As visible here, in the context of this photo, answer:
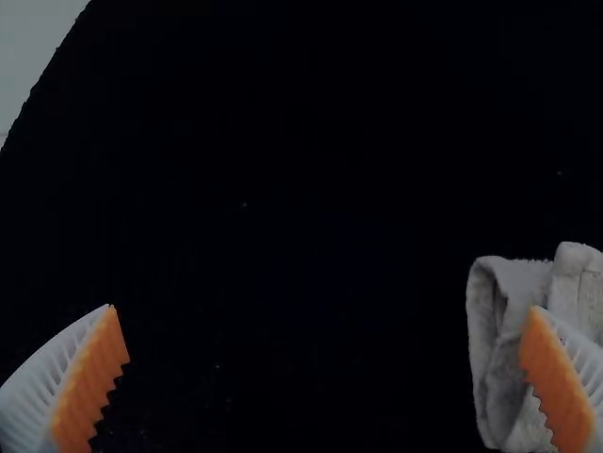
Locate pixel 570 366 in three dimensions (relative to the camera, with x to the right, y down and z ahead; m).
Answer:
(0.046, 0.025, 0.085)

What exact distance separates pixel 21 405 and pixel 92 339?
2.9 centimetres

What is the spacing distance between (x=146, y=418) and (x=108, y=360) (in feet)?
0.27

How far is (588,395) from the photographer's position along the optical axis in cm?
7.8

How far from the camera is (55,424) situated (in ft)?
0.26

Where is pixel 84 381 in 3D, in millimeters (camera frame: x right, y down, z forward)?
(-51, 31, 94)

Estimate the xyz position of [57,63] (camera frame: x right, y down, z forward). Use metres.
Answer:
(-0.178, -0.113, 0.278)

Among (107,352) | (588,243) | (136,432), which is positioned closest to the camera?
(107,352)

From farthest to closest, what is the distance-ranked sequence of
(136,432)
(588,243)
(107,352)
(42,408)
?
(588,243) → (136,432) → (107,352) → (42,408)

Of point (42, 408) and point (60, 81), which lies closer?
point (42, 408)

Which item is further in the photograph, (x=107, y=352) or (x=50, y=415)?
(x=107, y=352)

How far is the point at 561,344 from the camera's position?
92 mm

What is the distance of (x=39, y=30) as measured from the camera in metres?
0.30

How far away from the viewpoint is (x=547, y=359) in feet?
0.31

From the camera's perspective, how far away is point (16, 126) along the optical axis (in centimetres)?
24.8

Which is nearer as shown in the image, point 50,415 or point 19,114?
point 50,415

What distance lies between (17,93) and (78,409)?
0.26m

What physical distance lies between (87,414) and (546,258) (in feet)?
0.71

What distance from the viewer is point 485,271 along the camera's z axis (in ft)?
0.67

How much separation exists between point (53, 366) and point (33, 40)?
311 mm

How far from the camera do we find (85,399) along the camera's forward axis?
94mm

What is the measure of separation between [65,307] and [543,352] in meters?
0.19

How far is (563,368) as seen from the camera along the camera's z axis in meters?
0.09
